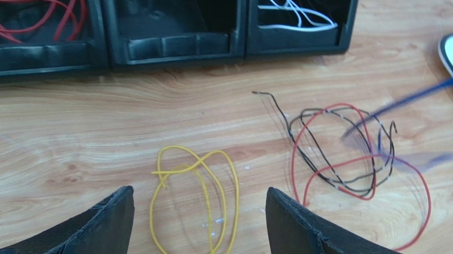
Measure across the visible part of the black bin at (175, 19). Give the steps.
Real size ≈ 11.9 cm
Opposite edges: (106, 24), (245, 24)
Size in the image = 245 - 106 = 139 px
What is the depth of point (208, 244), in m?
0.244
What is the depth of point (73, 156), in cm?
25.3
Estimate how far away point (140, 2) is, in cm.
33.5
